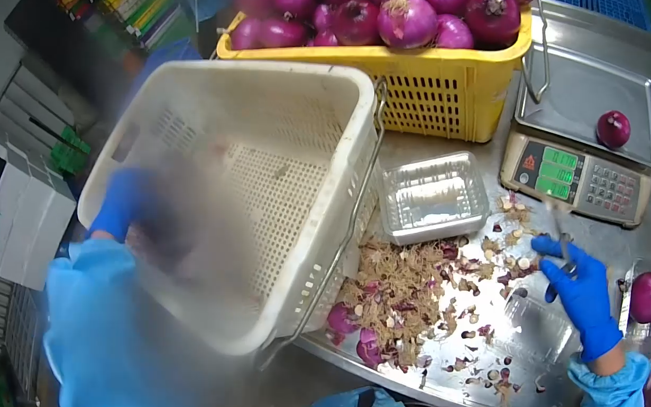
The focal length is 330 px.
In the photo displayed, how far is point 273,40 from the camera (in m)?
0.524

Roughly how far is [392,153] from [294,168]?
0.761 ft

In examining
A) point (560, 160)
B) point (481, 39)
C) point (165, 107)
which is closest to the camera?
point (481, 39)

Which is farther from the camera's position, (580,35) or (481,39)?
(580,35)

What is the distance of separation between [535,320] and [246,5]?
2.720ft

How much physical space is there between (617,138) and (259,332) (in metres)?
0.649

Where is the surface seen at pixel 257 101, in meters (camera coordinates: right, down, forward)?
(-0.145, -0.212, 0.656)

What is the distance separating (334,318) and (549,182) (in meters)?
0.491

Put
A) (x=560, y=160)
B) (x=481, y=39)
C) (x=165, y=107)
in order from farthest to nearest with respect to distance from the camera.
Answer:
(x=165, y=107) → (x=560, y=160) → (x=481, y=39)

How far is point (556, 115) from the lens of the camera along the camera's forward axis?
1.649 ft

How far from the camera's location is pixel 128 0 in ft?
6.604

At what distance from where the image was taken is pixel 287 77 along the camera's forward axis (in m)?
0.505

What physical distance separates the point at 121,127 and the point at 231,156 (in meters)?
0.308

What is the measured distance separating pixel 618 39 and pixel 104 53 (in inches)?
142.37

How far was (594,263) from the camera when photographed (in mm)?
275

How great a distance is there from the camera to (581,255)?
0.285 meters

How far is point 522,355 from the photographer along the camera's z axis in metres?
0.459

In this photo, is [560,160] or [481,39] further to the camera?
[560,160]

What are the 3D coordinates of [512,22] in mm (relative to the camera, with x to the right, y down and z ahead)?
(267, -261, 361)

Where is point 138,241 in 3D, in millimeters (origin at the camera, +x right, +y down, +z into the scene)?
(-337, 71, 515)

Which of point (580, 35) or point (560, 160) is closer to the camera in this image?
point (560, 160)

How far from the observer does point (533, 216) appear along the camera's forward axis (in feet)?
1.740

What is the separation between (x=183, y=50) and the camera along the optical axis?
1664 mm
